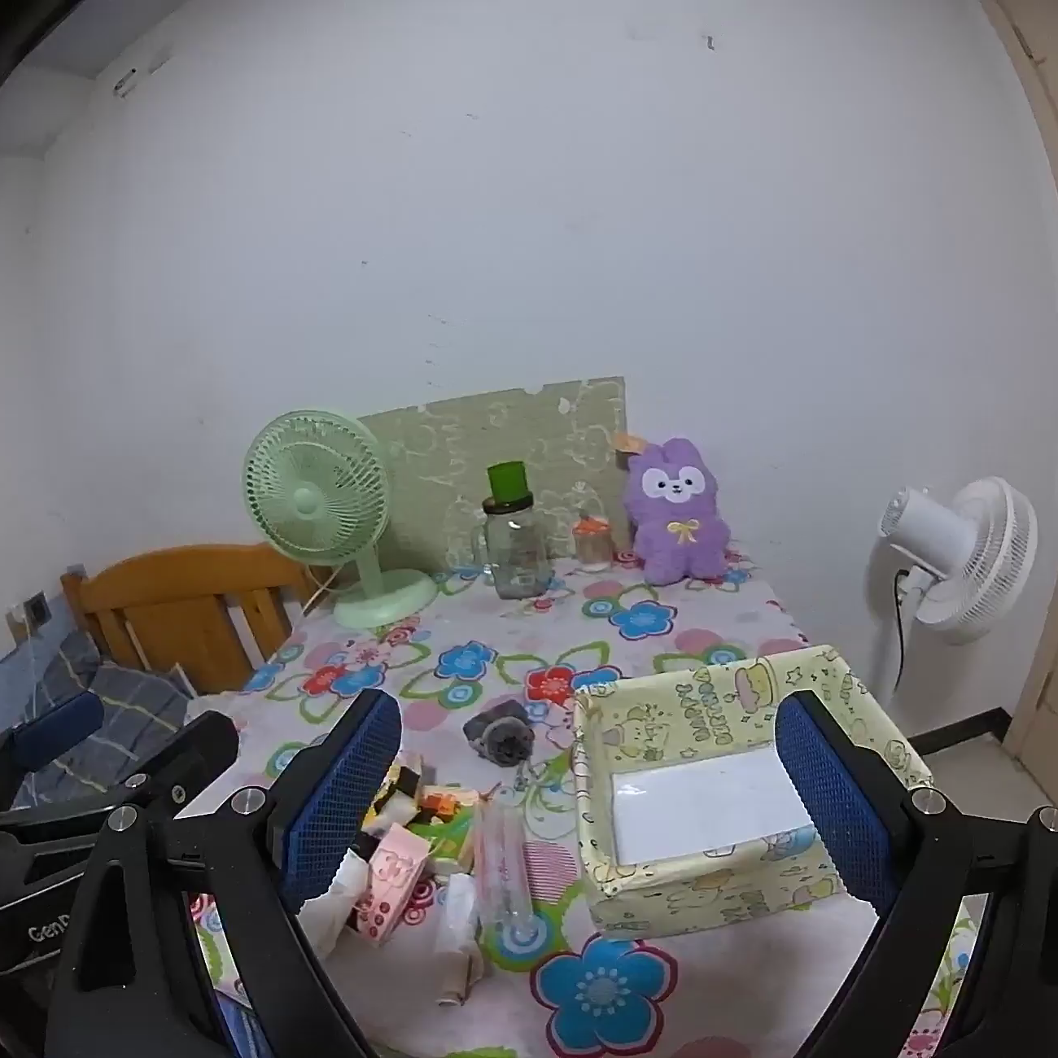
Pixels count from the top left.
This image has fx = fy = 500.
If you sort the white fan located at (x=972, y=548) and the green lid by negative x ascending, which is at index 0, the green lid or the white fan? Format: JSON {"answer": "the white fan"}
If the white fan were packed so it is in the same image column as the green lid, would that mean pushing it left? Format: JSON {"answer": "yes"}
